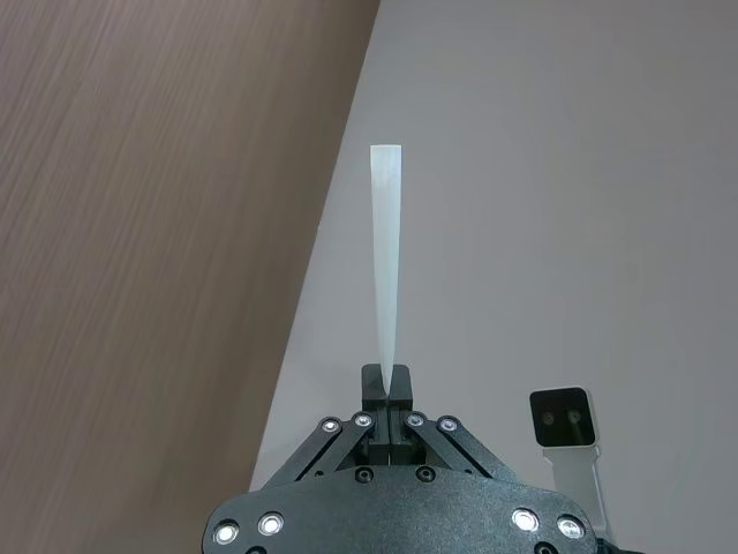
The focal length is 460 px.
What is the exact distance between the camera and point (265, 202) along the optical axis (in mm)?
694

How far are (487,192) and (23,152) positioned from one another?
713 millimetres

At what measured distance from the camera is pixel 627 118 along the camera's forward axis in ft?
2.69

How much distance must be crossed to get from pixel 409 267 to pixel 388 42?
1.727 feet

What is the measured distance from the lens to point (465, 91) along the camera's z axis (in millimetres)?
921

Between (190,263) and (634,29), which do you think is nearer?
(190,263)

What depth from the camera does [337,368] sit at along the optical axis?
844 millimetres

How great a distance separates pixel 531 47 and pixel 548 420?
0.84 metres

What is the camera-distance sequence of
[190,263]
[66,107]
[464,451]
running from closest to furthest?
1. [464,451]
2. [66,107]
3. [190,263]

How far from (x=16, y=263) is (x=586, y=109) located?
2.948 feet

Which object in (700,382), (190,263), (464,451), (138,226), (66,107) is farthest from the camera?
(700,382)

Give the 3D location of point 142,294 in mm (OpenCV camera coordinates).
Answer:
(-236, 16, 472)

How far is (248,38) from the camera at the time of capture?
583 millimetres

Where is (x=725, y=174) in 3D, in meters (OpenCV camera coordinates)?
(0.599, -0.175, 0.751)

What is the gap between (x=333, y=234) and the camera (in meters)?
0.91

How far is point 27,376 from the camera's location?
364mm

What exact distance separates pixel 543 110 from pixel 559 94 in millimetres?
45

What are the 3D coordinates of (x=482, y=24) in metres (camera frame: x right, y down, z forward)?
(0.243, -0.539, 0.954)

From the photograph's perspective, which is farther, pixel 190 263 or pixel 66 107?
pixel 190 263

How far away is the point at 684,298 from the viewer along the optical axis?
0.72m

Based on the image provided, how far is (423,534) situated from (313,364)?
29.65 inches

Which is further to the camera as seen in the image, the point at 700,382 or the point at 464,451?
the point at 700,382

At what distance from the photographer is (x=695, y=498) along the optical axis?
649 millimetres
